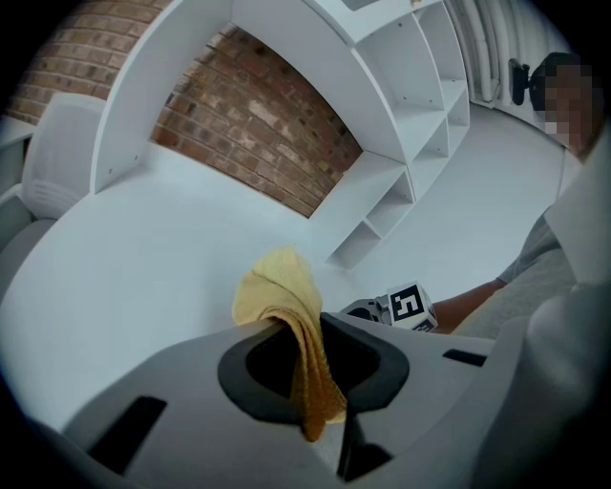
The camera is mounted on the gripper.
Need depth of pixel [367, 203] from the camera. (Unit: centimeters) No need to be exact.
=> Approximately 50 cm.
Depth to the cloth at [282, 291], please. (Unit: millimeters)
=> About 107 mm.
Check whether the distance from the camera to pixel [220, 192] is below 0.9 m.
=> yes
